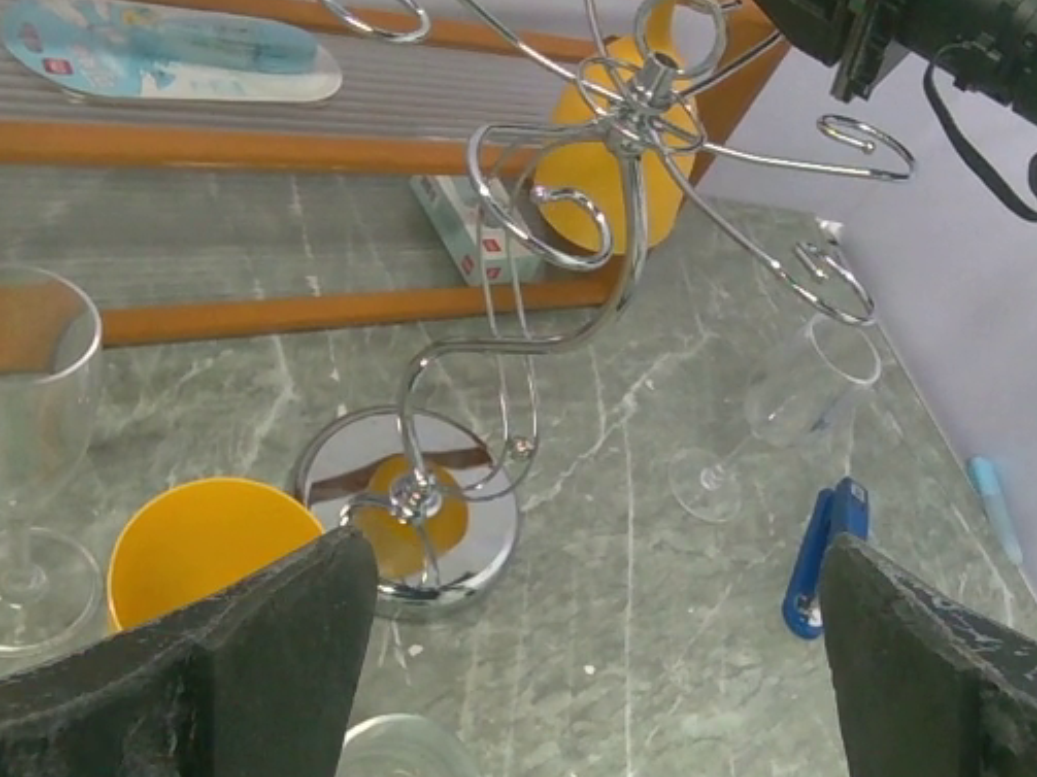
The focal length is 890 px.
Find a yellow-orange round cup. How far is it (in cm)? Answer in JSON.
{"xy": [219, 524], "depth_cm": 35.6}
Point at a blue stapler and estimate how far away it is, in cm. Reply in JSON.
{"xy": [844, 508], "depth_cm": 71.2}
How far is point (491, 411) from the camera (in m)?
0.647
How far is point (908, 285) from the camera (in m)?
1.004
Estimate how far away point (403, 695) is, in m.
0.500
